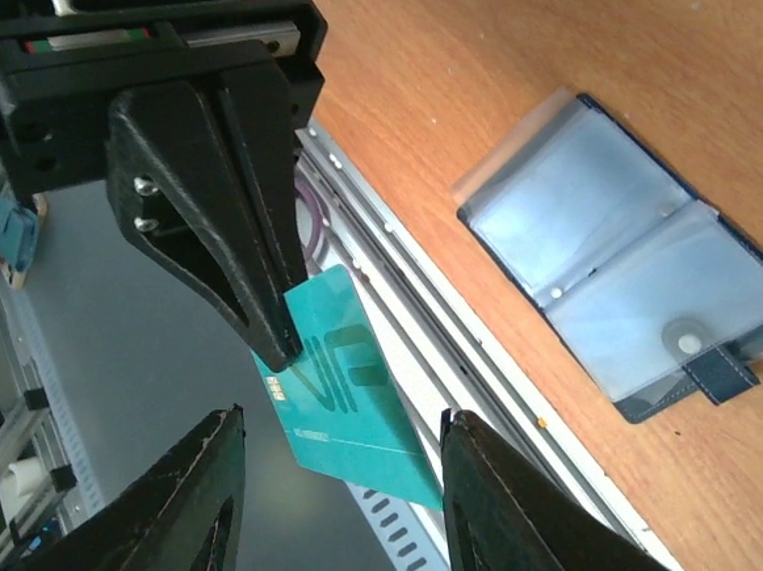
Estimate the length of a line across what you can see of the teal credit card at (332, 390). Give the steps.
True span ≈ 5.4 cm
Opposite edges: (290, 291), (375, 490)
Apparent span = sqrt((375 - 290)^2 + (490 - 291)^2) = 216 px
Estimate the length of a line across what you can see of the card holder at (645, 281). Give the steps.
True span ≈ 17.4 cm
Opposite edges: (520, 135), (741, 390)
Apparent span = sqrt((741 - 520)^2 + (390 - 135)^2) = 337 px
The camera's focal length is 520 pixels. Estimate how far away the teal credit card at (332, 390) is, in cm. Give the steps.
Depth = focal length * true span / apparent span = 520 * 5.4 / 216 = 13.0 cm
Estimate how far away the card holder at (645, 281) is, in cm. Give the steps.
Depth = focal length * true span / apparent span = 520 * 17.4 / 337 = 26.8 cm
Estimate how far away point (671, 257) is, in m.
0.260
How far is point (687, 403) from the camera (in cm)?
26.4
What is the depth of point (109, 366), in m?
0.594
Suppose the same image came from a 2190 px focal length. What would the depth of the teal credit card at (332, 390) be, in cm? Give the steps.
Depth = focal length * true span / apparent span = 2190 * 5.4 / 216 = 54.8 cm
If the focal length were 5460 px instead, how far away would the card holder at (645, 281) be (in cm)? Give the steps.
Depth = focal length * true span / apparent span = 5460 * 17.4 / 337 = 281.9 cm
